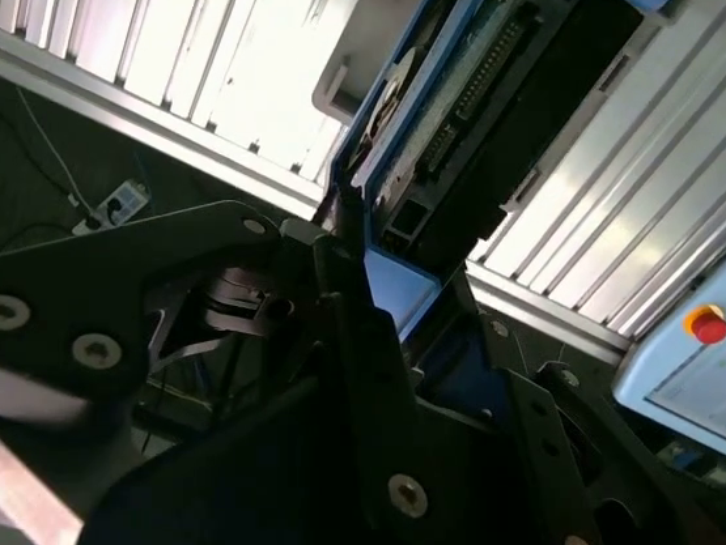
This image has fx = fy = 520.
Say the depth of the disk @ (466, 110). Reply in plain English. Seen from the camera, the disk @ (466, 110) lies at a depth of 4.2 in.
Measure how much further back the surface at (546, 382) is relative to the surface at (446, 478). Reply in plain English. Along the optical axis, the surface at (546, 382) is offset behind the surface at (446, 478) by 1.5 in.
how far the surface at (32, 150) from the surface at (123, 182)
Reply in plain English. Measured in 3D, the distance from the surface at (32, 150) to the surface at (123, 182) is 8.9 in.
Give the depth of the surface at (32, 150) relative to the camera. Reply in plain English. The camera sees the surface at (32, 150) at a depth of 49.6 in.
